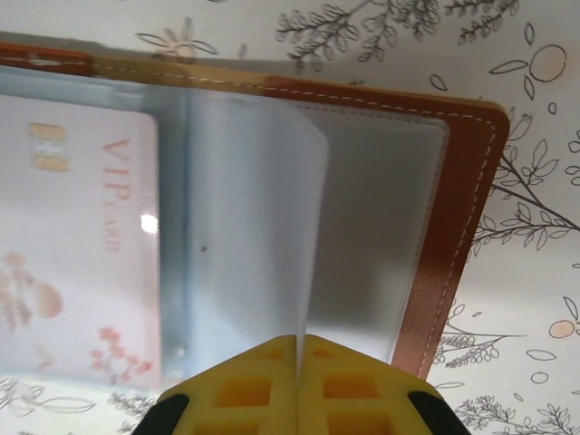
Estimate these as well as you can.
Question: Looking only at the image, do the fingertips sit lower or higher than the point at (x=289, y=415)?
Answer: higher

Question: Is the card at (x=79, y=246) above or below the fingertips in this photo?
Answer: above

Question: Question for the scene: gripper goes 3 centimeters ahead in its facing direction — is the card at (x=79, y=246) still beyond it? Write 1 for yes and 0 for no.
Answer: 0

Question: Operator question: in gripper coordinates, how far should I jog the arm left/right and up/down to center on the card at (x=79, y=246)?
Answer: 0.060 meters to the left, 0.023 meters up

